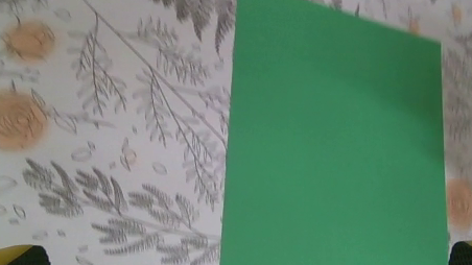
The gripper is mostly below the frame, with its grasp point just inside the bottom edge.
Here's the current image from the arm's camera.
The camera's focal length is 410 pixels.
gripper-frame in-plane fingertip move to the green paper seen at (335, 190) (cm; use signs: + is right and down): 6.0, 9.1
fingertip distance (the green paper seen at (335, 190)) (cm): 18.5
